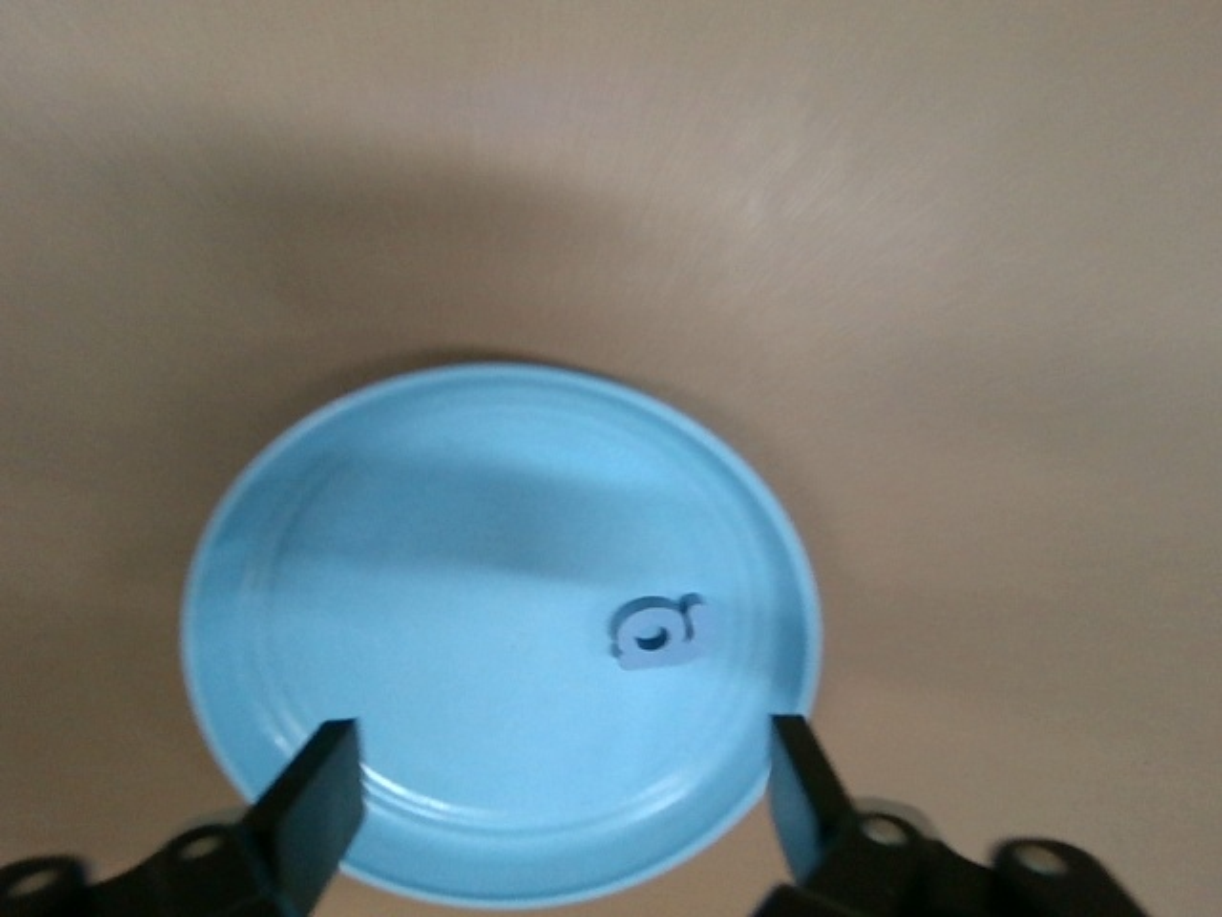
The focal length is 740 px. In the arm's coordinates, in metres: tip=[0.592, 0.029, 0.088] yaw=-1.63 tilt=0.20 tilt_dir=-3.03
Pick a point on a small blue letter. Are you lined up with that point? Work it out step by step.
Small blue letter: pixel (657, 635)
Spot straight below the gripper: (570, 564)
Error right in the picture: about 0.030 m
Error up in the picture: about -0.028 m
Picture right, in the arm's axes = (cos(yaw), sin(yaw)) = (cos(-1.63), sin(-1.63)) = (-0.059, -0.998)
Picture up, in the arm's axes = (-sin(yaw), cos(yaw)) = (0.998, -0.059)
Move = error right * picture right + error up * picture up = 0.030 * (-0.059, -0.998) + (-0.028) * (0.998, -0.059) = (-0.030, -0.028) m
Goal = tip + move = (0.592, 0.029) + (-0.030, -0.028) = (0.562, 0.001) m
Length of the move = sqrt((-0.030)^2 + (-0.028)^2) = 0.041 m
Lined up (within 0.02 m)? 0.041 >= 0.02, so no
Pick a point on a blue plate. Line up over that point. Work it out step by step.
Blue plate: pixel (251, 554)
Spot straight below the gripper: (570, 564)
Error right in the picture: about -0.097 m
Error up in the picture: about 0.012 m
Picture right, in the arm's axes = (cos(yaw), sin(yaw)) = (cos(-1.63), sin(-1.63)) = (-0.059, -0.998)
Picture up, in the arm's axes = (-sin(yaw), cos(yaw)) = (0.998, -0.059)
Move = error right * picture right + error up * picture up = -0.097 * (-0.059, -0.998) + 0.012 * (0.998, -0.059) = (0.018, 0.096) m
Goal = tip + move = (0.592, 0.029) + (0.018, 0.096) = (0.610, 0.125) m
Length of the move = sqrt(0.018^2 + 0.096^2) = 0.098 m
Lined up already (within 0.02 m)? 0.098 >= 0.02, so no
